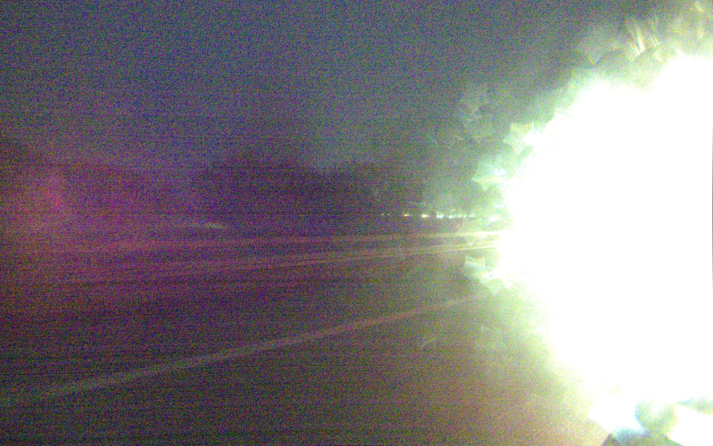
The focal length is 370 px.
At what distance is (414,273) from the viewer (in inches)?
477

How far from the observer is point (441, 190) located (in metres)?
21.5

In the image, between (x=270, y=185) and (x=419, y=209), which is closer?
(x=270, y=185)

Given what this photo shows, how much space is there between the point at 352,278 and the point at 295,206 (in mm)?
4488

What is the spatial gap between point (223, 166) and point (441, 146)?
474 inches

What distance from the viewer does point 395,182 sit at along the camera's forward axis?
66.6 ft

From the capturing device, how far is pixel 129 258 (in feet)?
24.0

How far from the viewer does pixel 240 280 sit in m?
8.10

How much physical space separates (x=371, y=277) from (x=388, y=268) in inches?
37.6

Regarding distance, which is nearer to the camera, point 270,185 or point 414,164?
point 270,185

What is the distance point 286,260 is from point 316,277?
88 cm

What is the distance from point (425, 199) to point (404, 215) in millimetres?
1981

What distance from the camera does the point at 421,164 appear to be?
21.5m

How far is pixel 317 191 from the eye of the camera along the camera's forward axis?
13800mm

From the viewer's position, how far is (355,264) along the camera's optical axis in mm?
11171

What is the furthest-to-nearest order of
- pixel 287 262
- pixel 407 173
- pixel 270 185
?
pixel 407 173 > pixel 270 185 > pixel 287 262

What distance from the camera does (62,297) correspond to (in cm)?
645

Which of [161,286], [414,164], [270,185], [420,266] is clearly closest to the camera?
[161,286]

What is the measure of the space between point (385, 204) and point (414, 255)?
6.26 metres

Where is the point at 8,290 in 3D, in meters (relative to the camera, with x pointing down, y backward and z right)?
(1.16, -6.16, -5.74)

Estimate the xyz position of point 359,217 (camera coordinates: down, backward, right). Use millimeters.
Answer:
(-81, -21693, 443)

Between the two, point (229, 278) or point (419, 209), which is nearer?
point (229, 278)

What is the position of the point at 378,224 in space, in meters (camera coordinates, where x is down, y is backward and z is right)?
(0.30, -18.90, 1.40)
